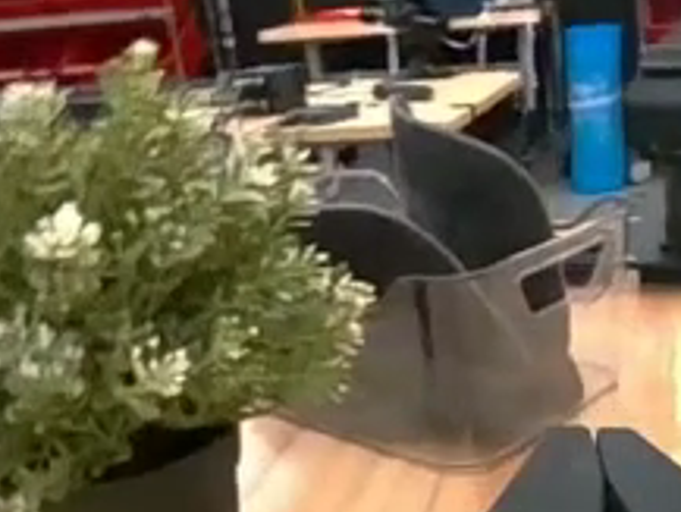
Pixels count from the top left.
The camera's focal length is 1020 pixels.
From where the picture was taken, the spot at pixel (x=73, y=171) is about 14.7 in away.
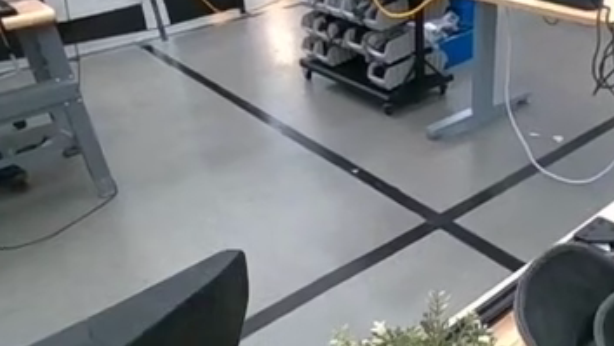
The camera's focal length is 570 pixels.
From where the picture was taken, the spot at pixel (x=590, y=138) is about 108.5 in away.
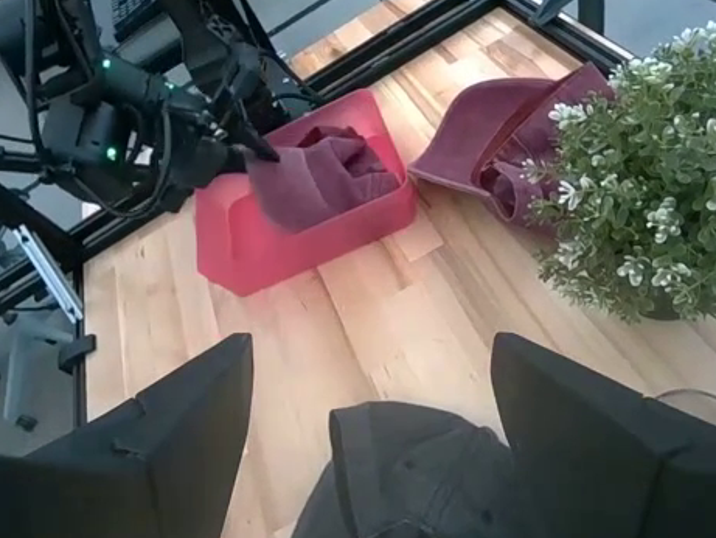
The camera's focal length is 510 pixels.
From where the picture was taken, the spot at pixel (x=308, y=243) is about 20.9 in away.
